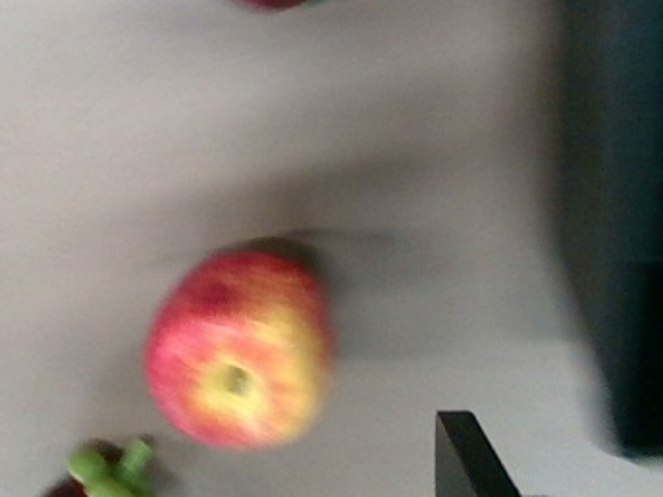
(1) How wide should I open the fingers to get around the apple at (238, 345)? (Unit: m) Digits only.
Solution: 0.071
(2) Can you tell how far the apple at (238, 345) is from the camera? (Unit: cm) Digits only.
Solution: 26.7
